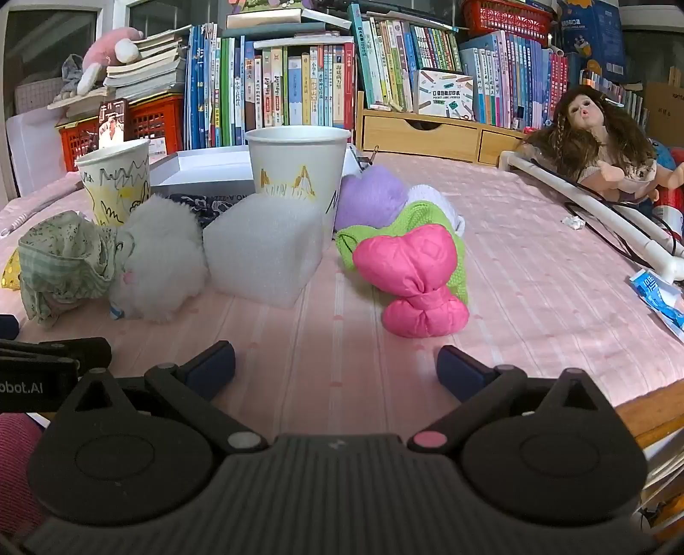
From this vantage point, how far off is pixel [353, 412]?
It's about 126 mm away.
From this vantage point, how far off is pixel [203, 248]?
It's about 180 mm away.
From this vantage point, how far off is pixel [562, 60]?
It's about 458 mm away.
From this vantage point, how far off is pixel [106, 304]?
It's about 174 mm away.
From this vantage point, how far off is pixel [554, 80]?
It's about 492 mm away.
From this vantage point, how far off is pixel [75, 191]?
It's about 413 mm away.
